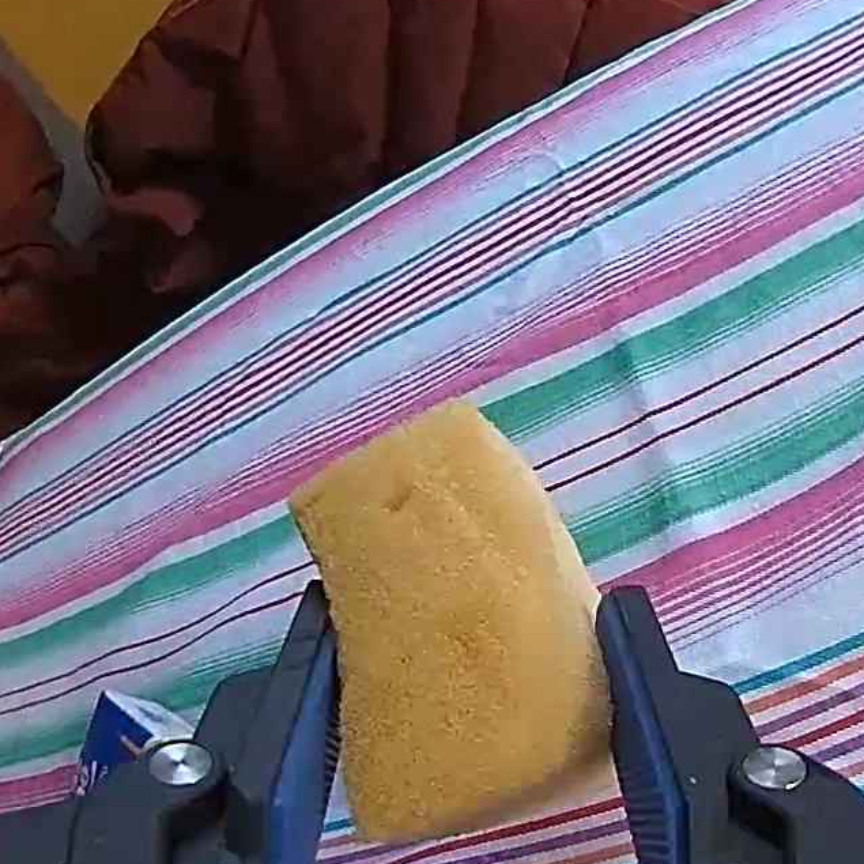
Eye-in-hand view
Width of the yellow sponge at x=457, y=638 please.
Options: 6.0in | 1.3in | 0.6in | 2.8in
1.3in
